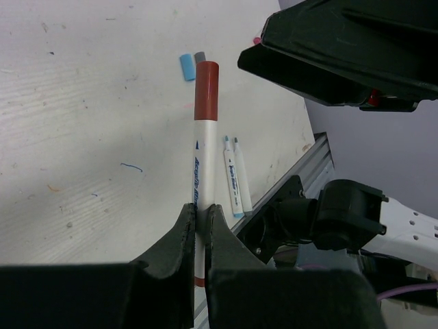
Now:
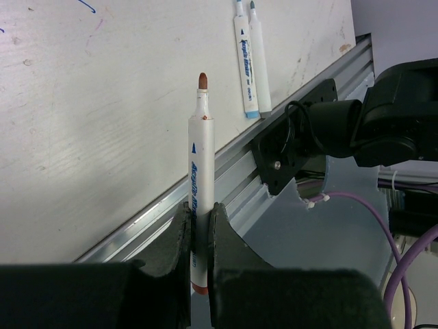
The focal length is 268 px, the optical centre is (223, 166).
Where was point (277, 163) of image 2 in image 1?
[258, 249]
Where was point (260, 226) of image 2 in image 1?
hidden
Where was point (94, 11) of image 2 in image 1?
[141, 171]
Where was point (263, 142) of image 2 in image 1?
[247, 235]
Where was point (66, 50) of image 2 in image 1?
[126, 198]
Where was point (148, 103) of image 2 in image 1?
[170, 221]
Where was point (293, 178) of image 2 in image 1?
[271, 258]
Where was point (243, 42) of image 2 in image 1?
[230, 166]
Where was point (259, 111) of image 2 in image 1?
[243, 211]
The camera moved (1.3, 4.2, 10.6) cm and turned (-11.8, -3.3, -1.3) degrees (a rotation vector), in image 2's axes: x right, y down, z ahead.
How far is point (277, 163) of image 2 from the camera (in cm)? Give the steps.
Same point in image 1: (258, 249)
Lens distortion: small
With the camera's turn undone = (258, 249) rotated by (11.8, 3.3, 1.3) degrees = (271, 193)
Parallax in y = 193 - 163 = 30 px
Pixels from centre = 193 - 166 = 27 px
Depth = (focal length × move down - pixels from centre × move ahead) / parallax = (268 × 4.2 - 27 × 10.6) / 30 = (1125.6 - 286.2) / 30 = 839.4 / 30 = 28.0 cm
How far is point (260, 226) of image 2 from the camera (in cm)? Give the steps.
Same point in image 1: hidden, so can't triangulate
Depth ≈ 28.8 cm
